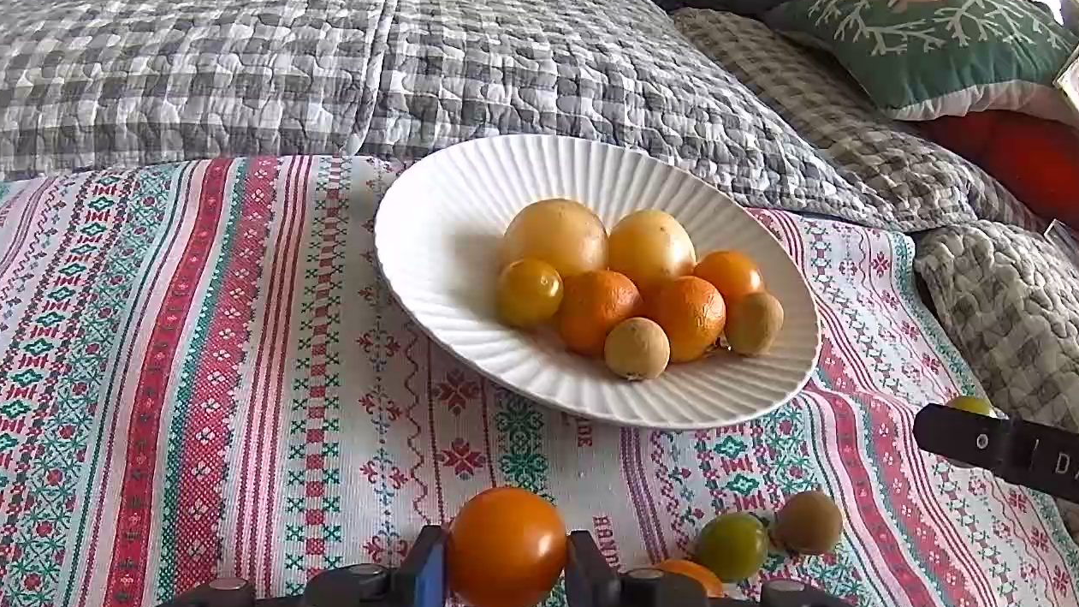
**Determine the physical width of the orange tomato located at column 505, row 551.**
2.8 centimetres

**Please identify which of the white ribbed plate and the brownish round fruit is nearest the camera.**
the brownish round fruit

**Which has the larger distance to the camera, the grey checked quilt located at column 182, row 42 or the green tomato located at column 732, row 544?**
the grey checked quilt

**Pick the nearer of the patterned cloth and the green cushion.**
the patterned cloth

